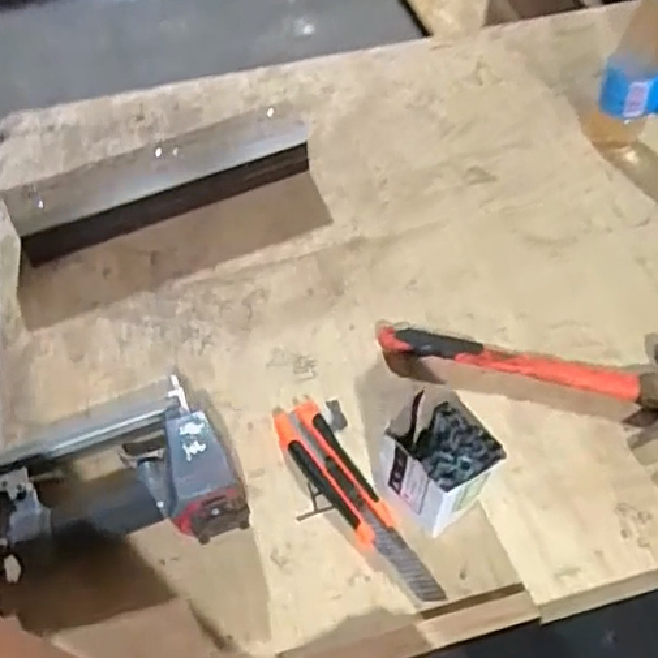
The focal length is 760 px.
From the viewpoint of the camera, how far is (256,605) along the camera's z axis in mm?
550

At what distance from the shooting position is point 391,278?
0.731m

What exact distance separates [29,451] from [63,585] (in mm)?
108

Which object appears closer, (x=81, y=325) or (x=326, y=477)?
(x=326, y=477)

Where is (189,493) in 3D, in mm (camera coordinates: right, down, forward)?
(-101, 118, 541)

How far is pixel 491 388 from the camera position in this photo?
66.0 centimetres

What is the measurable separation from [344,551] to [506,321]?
0.897 ft

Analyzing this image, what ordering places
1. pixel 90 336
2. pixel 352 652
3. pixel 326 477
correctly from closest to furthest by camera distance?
pixel 352 652
pixel 326 477
pixel 90 336

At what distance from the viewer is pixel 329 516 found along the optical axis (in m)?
0.582

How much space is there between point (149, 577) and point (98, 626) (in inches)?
1.86

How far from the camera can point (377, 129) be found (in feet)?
2.926

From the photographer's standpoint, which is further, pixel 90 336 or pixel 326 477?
pixel 90 336

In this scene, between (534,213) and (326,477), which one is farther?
(534,213)

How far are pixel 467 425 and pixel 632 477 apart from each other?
17.0 centimetres

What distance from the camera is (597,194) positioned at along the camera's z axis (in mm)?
827

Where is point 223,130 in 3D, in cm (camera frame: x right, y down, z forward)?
(-11.0, -20.5, 78.2)

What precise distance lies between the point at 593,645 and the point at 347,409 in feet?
0.817

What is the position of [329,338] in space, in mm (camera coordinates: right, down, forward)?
(0, 8, 701)

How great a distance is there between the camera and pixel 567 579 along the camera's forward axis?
557mm

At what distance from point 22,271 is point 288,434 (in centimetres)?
33.7

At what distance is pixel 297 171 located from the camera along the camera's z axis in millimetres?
834

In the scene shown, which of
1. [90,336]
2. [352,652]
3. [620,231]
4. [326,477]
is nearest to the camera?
[352,652]

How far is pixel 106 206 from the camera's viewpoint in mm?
747
